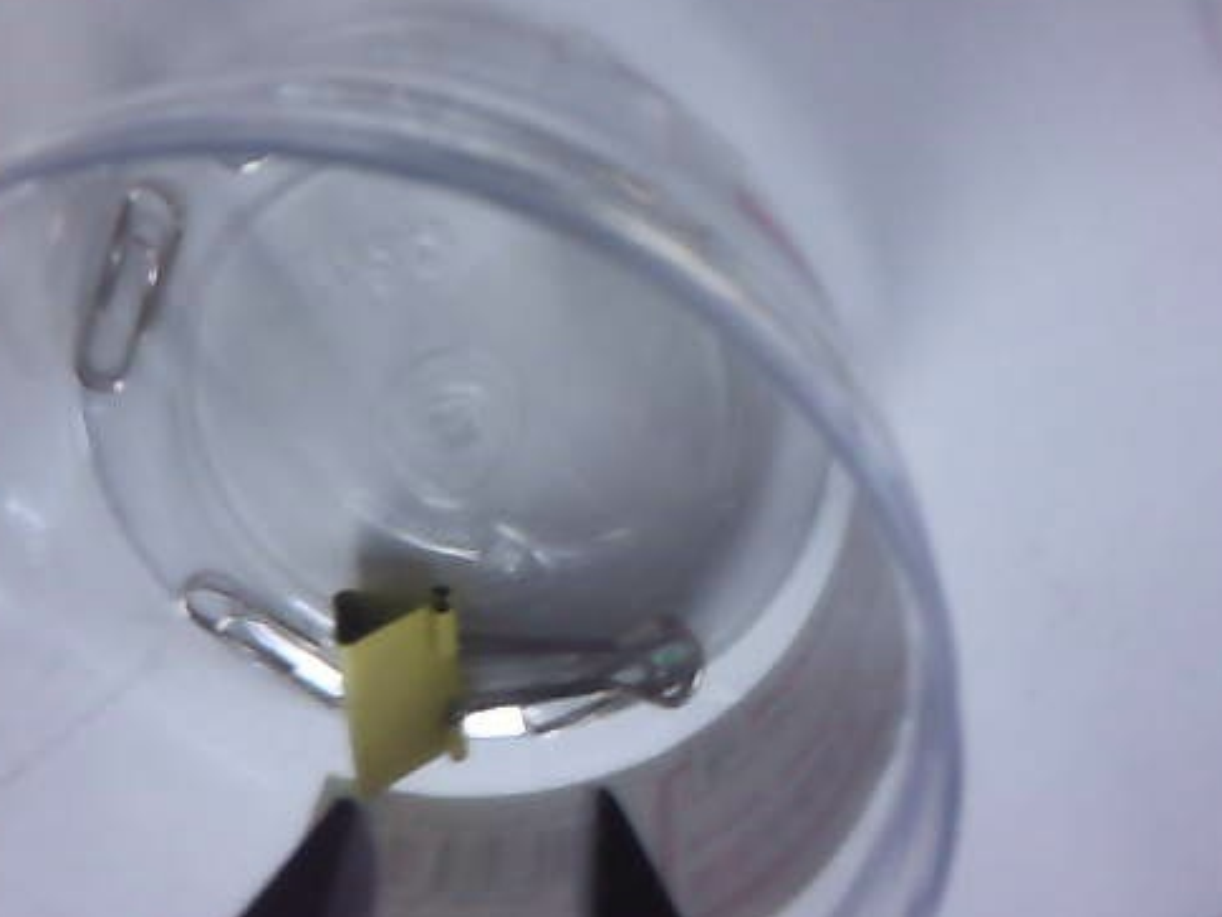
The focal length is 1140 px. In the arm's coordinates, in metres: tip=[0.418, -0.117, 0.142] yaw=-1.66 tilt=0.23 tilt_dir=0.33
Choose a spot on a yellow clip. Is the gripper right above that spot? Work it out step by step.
Yellow clip: at (400, 683)
Going straight down, the gripper lands at: (562, 543)
Gap right in the picture ≈ -0.018 m
Gap up in the picture ≈ -0.015 m
Picture right, in the arm's axes = (cos(yaw), sin(yaw)) = (cos(-1.66), sin(-1.66)) = (-0.089, -0.996)
Picture up, in the arm's axes = (-sin(yaw), cos(yaw)) = (0.996, -0.089)
Move = gap right × picture right + gap up × picture up = -0.018 × (-0.089, -0.996) + (-0.015) × (0.996, -0.089) = (-0.013, 0.019) m
Goal = tip + move = (0.418, -0.117) + (-0.013, 0.019) = (0.405, -0.098) m
Length of the move = √((-0.013)² + 0.019²) = 0.023 m
Lined up (within 0.02 m)? 0.023 ≥ 0.02, so no
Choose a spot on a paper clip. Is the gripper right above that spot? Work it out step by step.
Paper clip: at (124, 289)
Going straight down, the gripper lands at: (562, 543)
Gap right in the picture ≈ -0.053 m
Gap up in the picture ≈ 0.031 m
Picture right, in the arm's axes = (cos(yaw), sin(yaw)) = (cos(-1.66), sin(-1.66)) = (-0.089, -0.996)
Picture up, in the arm's axes = (-sin(yaw), cos(yaw)) = (0.996, -0.089)
Move = gap right × picture right + gap up × picture up = -0.053 × (-0.089, -0.996) + 0.031 × (0.996, -0.089) = (0.036, 0.050) m
Goal = tip + move = (0.418, -0.117) + (0.036, 0.050) = (0.454, -0.067) m
Length of the move = √(0.036² + 0.050²) = 0.062 m
Lined up (within 0.02 m)? 0.062 ≥ 0.02, so no
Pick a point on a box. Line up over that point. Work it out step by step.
Box: at (824, 418)
Going straight down, the gripper lands at: (562, 543)
Gap right in the picture ≈ 0.033 m
Gap up in the picture ≈ 0.018 m
Picture right, in the arm's axes = (cos(yaw), sin(yaw)) = (cos(-1.66), sin(-1.66)) = (-0.089, -0.996)
Picture up, in the arm's axes = (-sin(yaw), cos(yaw)) = (0.996, -0.089)
Move = gap right × picture right + gap up × picture up = 0.033 × (-0.089, -0.996) + 0.018 × (0.996, -0.089) = (0.015, -0.034) m
Goal = tip + move = (0.418, -0.117) + (0.015, -0.034) = (0.433, -0.151) m
Length of the move = √(0.015² + (-0.034)²) = 0.037 m
Lined up before moving (within 0.02 m)? 0.037 ≥ 0.02, so no
